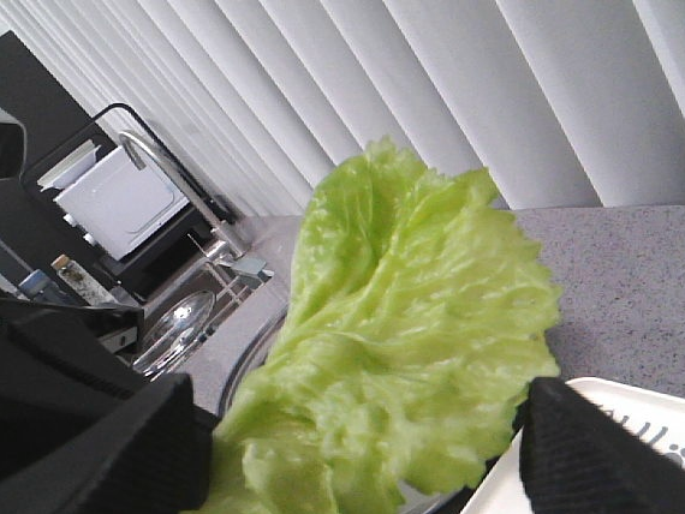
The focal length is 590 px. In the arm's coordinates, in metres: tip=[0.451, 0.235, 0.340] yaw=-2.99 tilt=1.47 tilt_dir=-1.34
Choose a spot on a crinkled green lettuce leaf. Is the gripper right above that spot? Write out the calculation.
Crinkled green lettuce leaf: pixel (406, 353)
Going straight down, the gripper lands at: (400, 452)
Offset right in the image ≈ 0.008 m
Offset up in the image ≈ 0.021 m
Image right, in the arm's axes = (cos(yaw), sin(yaw)) = (cos(-2.99), sin(-2.99)) = (-0.989, -0.151)
Image up, in the arm's axes = (-sin(yaw), cos(yaw)) = (0.151, -0.989)
Move = offset right × image right + offset up × image up = 0.008 × (-0.989, -0.151) + 0.021 × (0.151, -0.989) = (-0.005, -0.022) m
Goal = tip + move = (0.451, 0.235) + (-0.005, -0.022) = (0.446, 0.213) m
Distance to move = √((-0.005)² + (-0.022)²) = 0.023 m
Lined up (within 0.02 m)? 0.023 ≥ 0.02, so no
